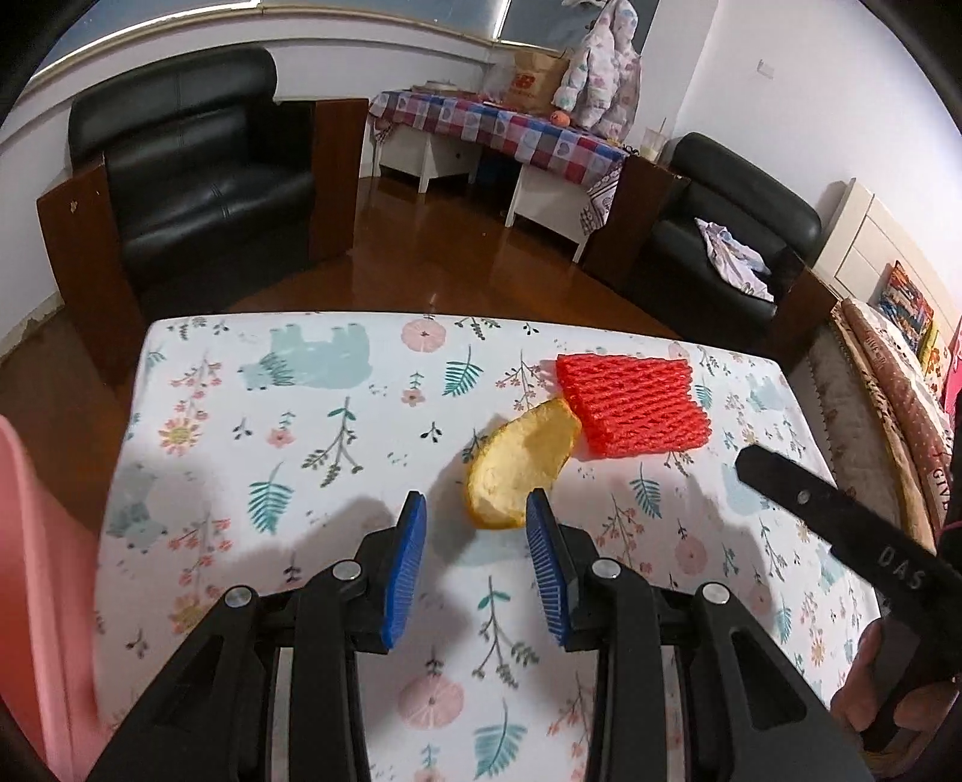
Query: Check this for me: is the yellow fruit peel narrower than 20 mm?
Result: no
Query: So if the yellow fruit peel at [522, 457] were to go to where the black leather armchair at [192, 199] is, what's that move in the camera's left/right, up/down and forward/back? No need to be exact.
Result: 735 mm to the left, 543 mm up, 443 mm forward
